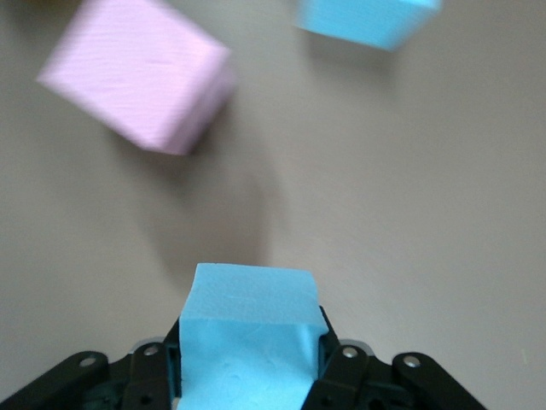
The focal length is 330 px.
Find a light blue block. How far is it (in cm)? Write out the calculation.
Location: (252, 325)
Endpoints: (180, 336), (318, 338)
Size in pixels = sqrt((318 - 180)**2 + (338 - 336)**2) = 138 px
Real size ~ 5.4 cm
Distance = focal length * real size / size in pixels = 330 * 5.4 / 138 = 12.9 cm
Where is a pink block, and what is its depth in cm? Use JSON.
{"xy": [131, 60], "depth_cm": 15.7}
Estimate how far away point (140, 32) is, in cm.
15.6
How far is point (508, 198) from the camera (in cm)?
24.0
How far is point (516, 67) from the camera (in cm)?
23.0
